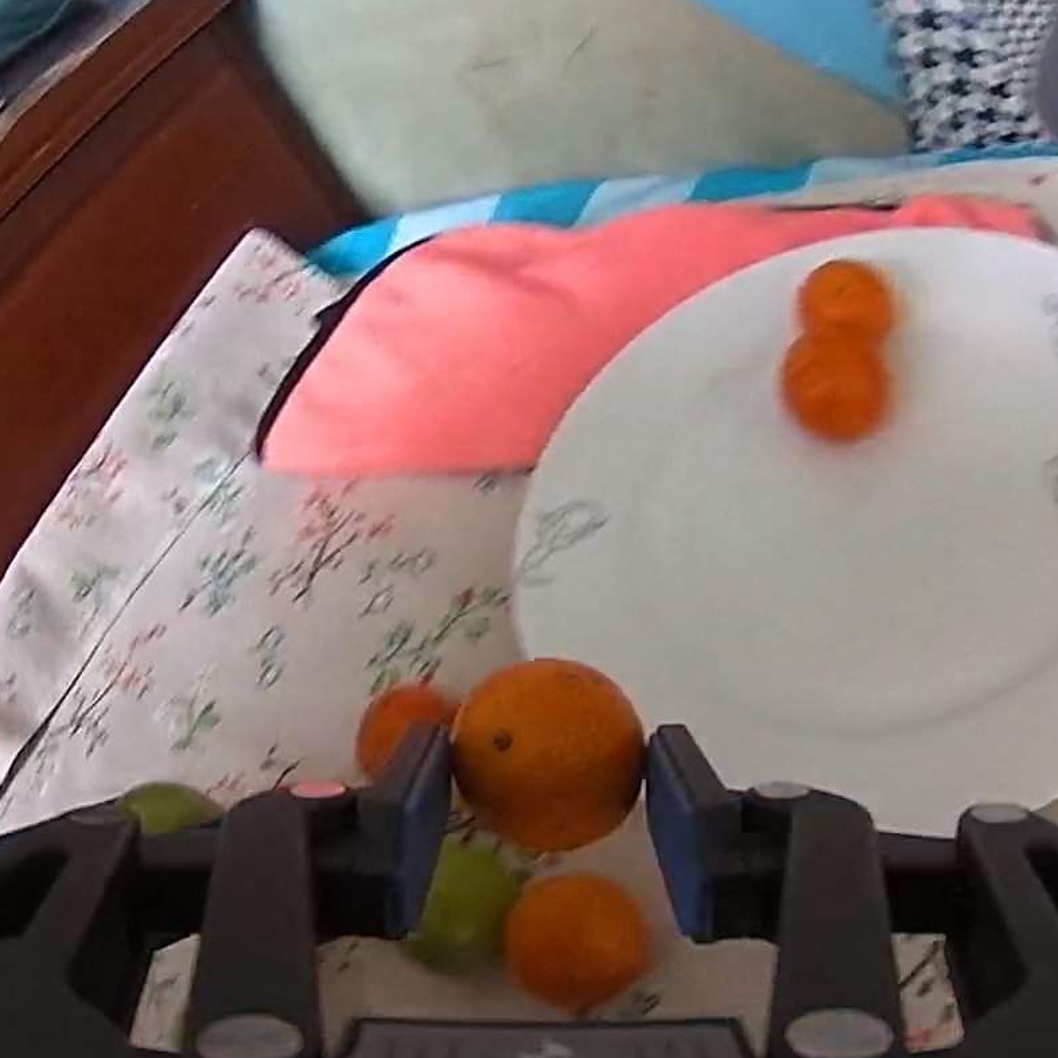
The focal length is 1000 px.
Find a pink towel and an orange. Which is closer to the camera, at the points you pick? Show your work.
Pink towel: pixel (455, 361), depth ≈ 36.3 cm
Orange: pixel (544, 745), depth ≈ 13.7 cm
Depths: 13.7 < 36.3
Answer: orange
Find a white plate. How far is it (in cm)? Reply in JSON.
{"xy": [948, 611], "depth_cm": 23.4}
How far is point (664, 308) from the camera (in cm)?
33.9
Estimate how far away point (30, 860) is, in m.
0.078
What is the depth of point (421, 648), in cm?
31.3
